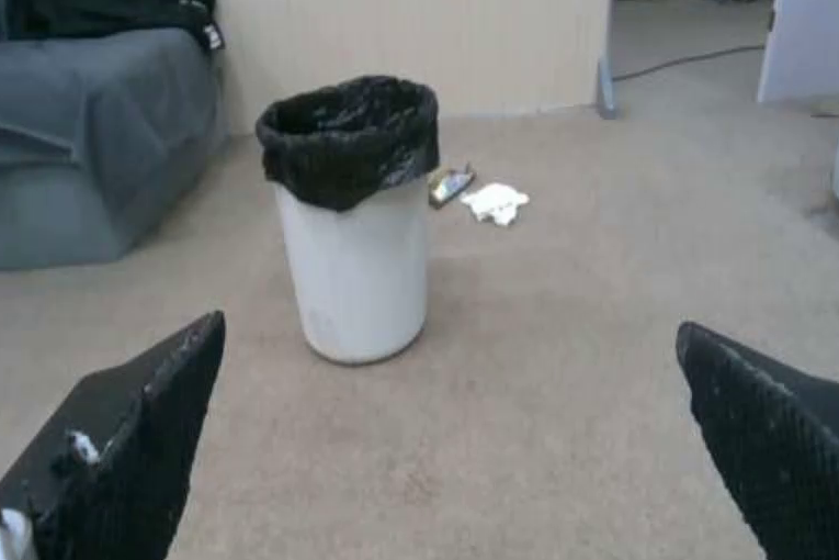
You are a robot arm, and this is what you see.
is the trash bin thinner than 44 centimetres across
yes
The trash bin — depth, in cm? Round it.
Looks like 65 centimetres.
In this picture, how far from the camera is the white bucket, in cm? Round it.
72 centimetres or so.
